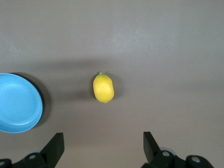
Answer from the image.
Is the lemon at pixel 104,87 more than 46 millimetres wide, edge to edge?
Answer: Yes
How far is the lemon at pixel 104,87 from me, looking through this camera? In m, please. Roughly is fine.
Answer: Roughly 0.38 metres
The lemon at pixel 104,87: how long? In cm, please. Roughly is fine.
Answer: Roughly 9 centimetres
